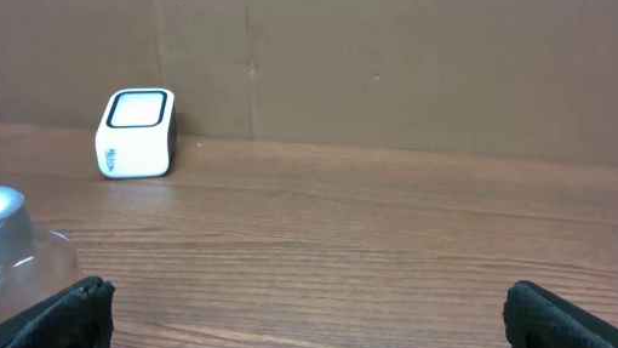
Measured against the claw, the bottle at (x=15, y=261) lies left.
The forward offset of the bottle at (x=15, y=261) from the gripper's fingertips along the gripper's pointing direction is 6.9 cm.
